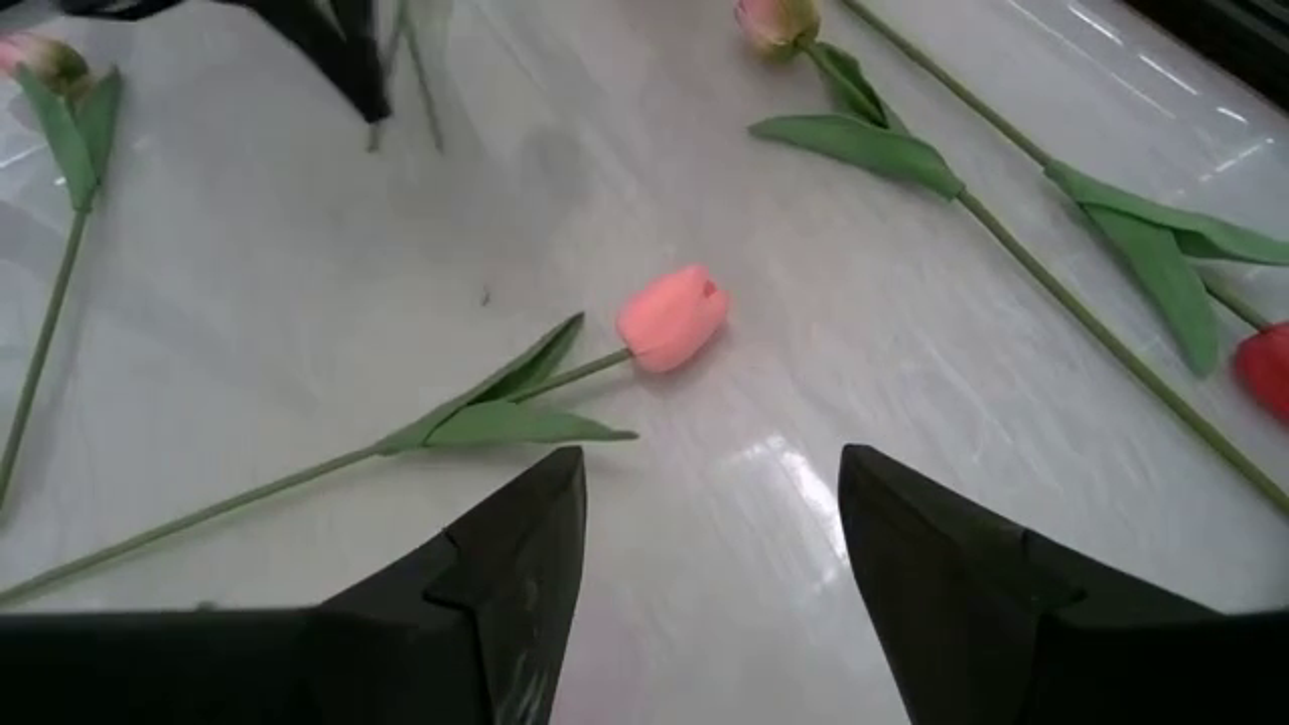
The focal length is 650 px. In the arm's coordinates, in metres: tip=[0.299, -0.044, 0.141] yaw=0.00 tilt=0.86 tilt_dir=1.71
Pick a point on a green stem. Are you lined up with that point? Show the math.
Green stem: at (83, 214)
Spot straight below the gripper: (746, 601)
Error right in the image ≈ -0.365 m
Error up in the image ≈ 0.215 m
Image right, in the arm's axes = (cos(yaw), sin(yaw)) = (cos(0.00), sin(0.00)) = (1.000, 0.000)
Image up, in the arm's axes = (-sin(yaw), cos(yaw)) = (0.000, 1.000)
Move = error right · image right + error up · image up = -0.365 · (1.000, 0.000) + 0.215 · (0.000, 1.000) = (-0.365, 0.215) m
Target = tip + move = (0.299, -0.044) + (-0.365, 0.215) = (-0.066, 0.171) m
Length of the move = √((-0.365)² + 0.215²) = 0.424 m
Lined up (within 0.02 m)? 0.424 ≥ 0.02, so no
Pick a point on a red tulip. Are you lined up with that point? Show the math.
Red tulip: at (1255, 379)
Spot straight below the gripper: (746, 601)
Error right in the image ≈ 0.183 m
Error up in the image ≈ 0.069 m
Image right, in the arm's axes = (cos(yaw), sin(yaw)) = (cos(0.00), sin(0.00)) = (1.000, 0.000)
Image up, in the arm's axes = (-sin(yaw), cos(yaw)) = (0.000, 1.000)
Move = error right · image right + error up · image up = 0.183 · (1.000, 0.000) + 0.069 · (0.000, 1.000) = (0.183, 0.069) m
Target = tip + move = (0.299, -0.044) + (0.183, 0.069) = (0.482, 0.025) m
Length of the move = √(0.183² + 0.069²) = 0.196 m
Lined up (within 0.02 m)? 0.196 ≥ 0.02, so no
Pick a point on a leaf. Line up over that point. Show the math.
Leaf: at (838, 137)
Spot straight below the gripper: (746, 601)
Error right in the image ≈ 0.055 m
Error up in the image ≈ 0.200 m
Image right, in the arm's axes = (cos(yaw), sin(yaw)) = (cos(0.00), sin(0.00)) = (1.000, 0.000)
Image up, in the arm's axes = (-sin(yaw), cos(yaw)) = (0.000, 1.000)
Move = error right · image right + error up · image up = 0.055 · (1.000, 0.000) + 0.200 · (0.000, 1.000) = (0.055, 0.200) m
Target = tip + move = (0.299, -0.044) + (0.055, 0.200) = (0.354, 0.156) m
Length of the move = √(0.055² + 0.200²) = 0.207 m
Lined up to begin with (within 0.02 m)? 0.207 ≥ 0.02, so no
